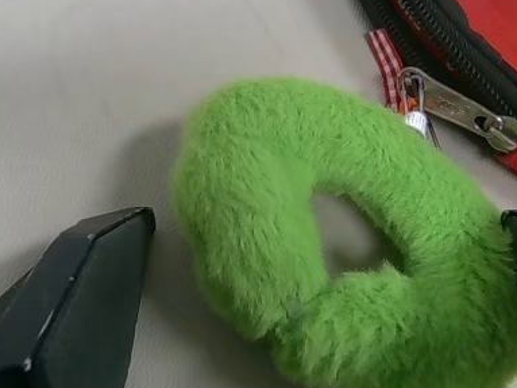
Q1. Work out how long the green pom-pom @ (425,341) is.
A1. approximately 7 centimetres

